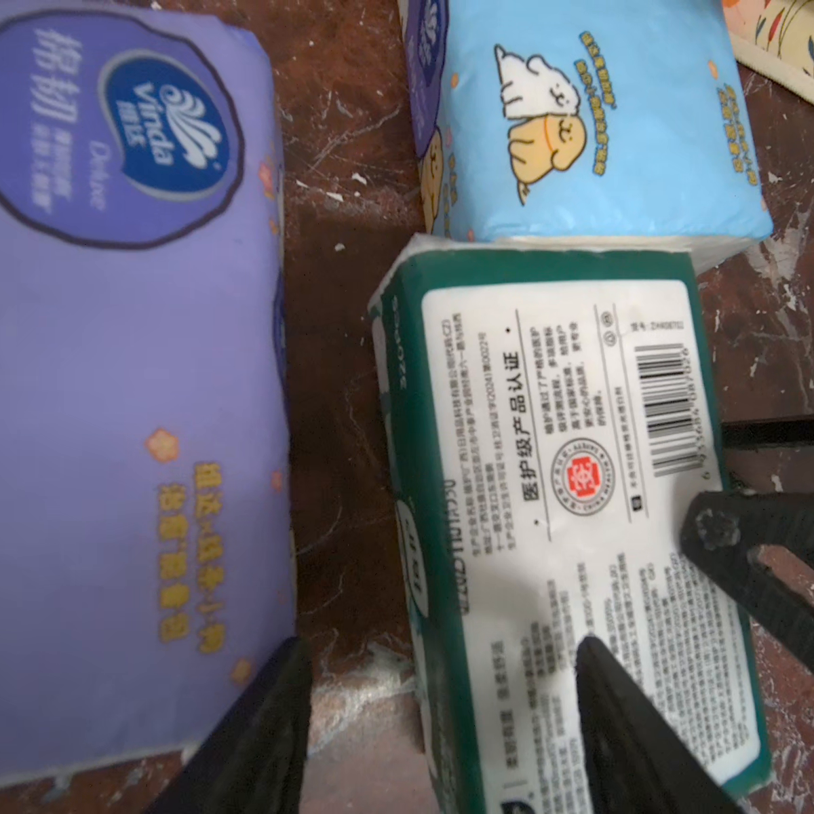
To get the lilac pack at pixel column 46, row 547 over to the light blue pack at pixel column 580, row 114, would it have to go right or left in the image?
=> Right.
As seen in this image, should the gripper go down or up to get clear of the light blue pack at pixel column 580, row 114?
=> Down.
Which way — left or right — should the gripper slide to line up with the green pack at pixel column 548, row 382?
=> Right.
